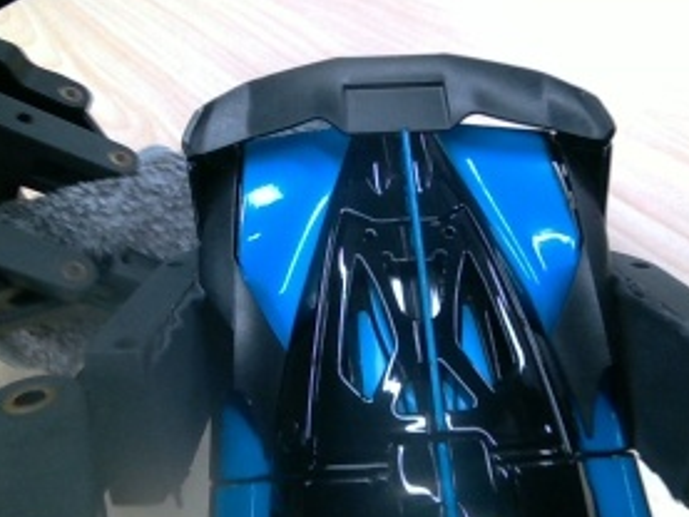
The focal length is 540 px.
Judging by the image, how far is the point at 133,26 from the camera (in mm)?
361

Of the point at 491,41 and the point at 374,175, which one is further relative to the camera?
the point at 491,41

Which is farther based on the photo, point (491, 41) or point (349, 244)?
point (491, 41)

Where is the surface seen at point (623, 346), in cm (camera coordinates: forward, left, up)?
(7.9, -4.1, -1.3)

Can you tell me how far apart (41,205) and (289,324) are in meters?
0.087

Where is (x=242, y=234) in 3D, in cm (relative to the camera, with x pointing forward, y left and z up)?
(8.0, 1.5, 0.3)

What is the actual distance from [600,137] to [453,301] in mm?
34

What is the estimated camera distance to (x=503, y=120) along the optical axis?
81 mm

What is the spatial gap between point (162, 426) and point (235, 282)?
0.022 m

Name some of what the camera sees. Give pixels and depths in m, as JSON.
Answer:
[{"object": "cloth", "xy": [93, 219], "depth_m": 0.131}]

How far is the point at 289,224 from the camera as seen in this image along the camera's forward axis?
80 millimetres

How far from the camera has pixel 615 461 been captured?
7.2 centimetres

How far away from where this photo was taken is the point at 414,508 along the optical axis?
0.232 ft

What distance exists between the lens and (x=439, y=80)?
82mm

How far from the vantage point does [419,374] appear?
75 millimetres

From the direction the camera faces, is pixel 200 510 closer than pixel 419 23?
Yes

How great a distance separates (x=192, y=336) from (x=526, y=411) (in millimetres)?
47

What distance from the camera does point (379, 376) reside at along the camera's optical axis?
0.075m
